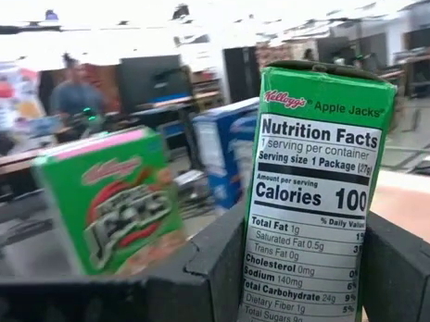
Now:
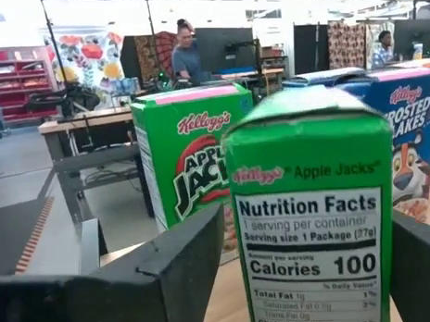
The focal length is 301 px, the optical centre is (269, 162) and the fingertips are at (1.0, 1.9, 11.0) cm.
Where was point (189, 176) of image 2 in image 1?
[102, 223]
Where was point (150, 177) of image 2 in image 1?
[62, 230]
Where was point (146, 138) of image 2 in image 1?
[53, 191]
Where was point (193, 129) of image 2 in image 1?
[101, 177]
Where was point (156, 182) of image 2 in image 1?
[68, 235]
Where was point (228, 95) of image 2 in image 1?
[135, 140]
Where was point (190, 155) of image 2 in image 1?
[101, 204]
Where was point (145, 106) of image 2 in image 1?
[46, 162]
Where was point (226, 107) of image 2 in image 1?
[135, 152]
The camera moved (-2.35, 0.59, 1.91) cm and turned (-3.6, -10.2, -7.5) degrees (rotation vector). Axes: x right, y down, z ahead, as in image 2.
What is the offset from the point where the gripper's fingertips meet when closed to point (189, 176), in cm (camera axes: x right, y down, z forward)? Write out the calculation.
In image 1: (102, 223)
Lens distortion: small
With the camera's turn undone = (102, 223) rotated by (3.6, 10.2, 7.5) degrees = (163, 183)
Disparity in x = 163 - 189 = -26 px
Pixels from centre = 163 - 269 = -106 px
Depth = (focal length × move right - pixels from centre × move ahead) / disparity = (301 × (-2.35) - (-106) × 1.91) / (-26) = (-707.35 - (-202.46)) / (-26) = -504.89 / (-26) = 19.4 cm
Right of the camera = (x - centre x) × depth / focal length = (189 - 269) × 19.4 / 301 = -5.2 cm
Down from the camera = (y - centre y) × depth / focal length = (176 - 162) × 19.4 / 301 = 0.9 cm
Offset = (right, down, depth) - fingertips = (-5.2, 0.9, 19.4) - (1.0, 1.9, 11.0) = (-6.2, -1.0, 8.4) cm
Between the fingers? no
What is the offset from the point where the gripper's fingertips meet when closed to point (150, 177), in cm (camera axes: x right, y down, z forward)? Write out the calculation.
In image 1: (62, 230)
Lens distortion: small, but the point shifts too little to triangulate reliably
Depth ≈ 18.8 cm
Right of the camera = (x - centre x) × depth / focal length = (150 - 269) × 18.8 / 301 = -7.4 cm
Down from the camera = (y - centre y) × depth / focal length = (177 - 162) × 18.8 / 301 = 0.9 cm
Offset = (right, down, depth) - fingertips = (-7.4, 0.9, 18.8) - (1.0, 1.9, 11.0) = (-8.4, -1.0, 7.8) cm
Between the fingers? no
